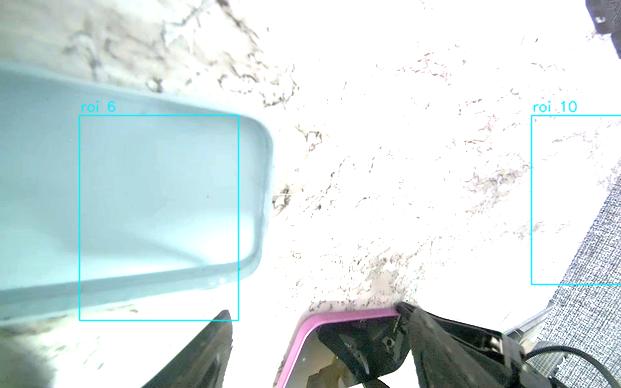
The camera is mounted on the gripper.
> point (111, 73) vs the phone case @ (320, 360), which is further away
phone case @ (320, 360)
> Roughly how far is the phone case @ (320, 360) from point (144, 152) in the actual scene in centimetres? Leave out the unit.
15.8
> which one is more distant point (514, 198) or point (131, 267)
point (514, 198)
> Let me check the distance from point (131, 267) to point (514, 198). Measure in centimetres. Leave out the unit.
33.2
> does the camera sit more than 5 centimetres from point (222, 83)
Yes.
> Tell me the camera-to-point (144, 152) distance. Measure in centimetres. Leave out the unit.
8.0
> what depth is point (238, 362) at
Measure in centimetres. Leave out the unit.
13.2
